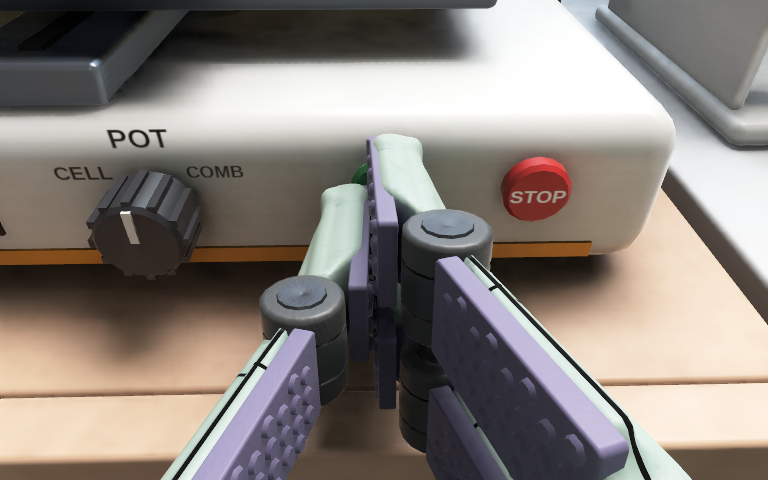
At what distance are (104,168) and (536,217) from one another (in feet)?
0.370

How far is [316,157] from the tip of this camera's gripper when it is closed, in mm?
27

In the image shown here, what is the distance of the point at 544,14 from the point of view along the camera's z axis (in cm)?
20.1

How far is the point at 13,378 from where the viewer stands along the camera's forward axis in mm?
139

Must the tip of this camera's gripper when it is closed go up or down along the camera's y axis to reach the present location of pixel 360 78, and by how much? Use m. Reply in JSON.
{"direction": "up", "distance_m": 0.047}

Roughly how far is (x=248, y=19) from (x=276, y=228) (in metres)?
0.091

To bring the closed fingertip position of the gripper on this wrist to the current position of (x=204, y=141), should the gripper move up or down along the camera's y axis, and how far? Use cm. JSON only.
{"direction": "up", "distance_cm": 2.6}

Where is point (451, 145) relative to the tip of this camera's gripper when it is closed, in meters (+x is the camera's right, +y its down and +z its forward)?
(0.020, -0.025, 0.007)

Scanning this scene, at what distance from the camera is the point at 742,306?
160 mm

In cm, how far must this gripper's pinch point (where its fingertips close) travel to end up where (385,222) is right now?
3.9

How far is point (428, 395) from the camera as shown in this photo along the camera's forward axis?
0.096 m

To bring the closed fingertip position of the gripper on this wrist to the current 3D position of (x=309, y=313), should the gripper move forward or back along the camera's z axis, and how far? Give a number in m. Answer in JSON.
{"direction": "back", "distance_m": 0.041}

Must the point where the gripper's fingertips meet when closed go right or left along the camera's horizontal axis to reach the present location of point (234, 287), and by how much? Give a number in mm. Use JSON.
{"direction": "left", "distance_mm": 43}

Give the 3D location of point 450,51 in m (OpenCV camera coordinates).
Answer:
(0.021, -0.059, 0.170)

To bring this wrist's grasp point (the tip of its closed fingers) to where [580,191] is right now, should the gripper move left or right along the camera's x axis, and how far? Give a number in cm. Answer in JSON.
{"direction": "right", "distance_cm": 5.6}

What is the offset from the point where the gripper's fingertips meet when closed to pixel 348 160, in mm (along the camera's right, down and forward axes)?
(-6, -21, 8)

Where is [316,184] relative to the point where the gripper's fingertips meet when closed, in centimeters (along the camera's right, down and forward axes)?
(-1.5, -1.6, 1.2)

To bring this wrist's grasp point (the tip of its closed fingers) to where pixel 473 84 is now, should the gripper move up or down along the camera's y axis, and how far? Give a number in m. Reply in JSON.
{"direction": "up", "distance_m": 0.044}

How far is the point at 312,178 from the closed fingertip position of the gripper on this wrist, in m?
0.026

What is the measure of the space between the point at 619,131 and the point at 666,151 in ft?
0.048
